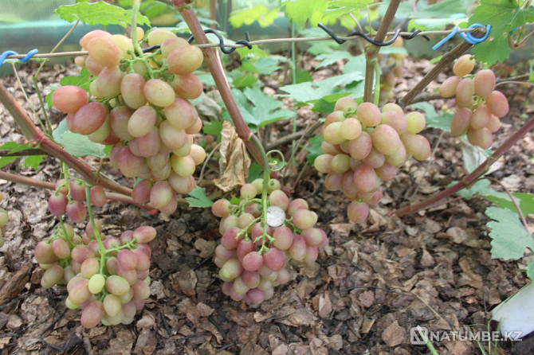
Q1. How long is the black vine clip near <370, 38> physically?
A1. About 159 millimeters, I think.

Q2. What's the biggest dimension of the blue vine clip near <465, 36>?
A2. Estimated 82 millimeters.

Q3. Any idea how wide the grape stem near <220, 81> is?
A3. Roughly 16 millimeters.

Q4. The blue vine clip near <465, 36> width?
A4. Approximately 25 millimeters.

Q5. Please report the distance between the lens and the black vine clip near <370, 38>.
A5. The camera is 621 millimeters from the black vine clip near <370, 38>.

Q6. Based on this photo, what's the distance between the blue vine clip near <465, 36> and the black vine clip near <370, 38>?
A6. Straight line: 130 millimeters.

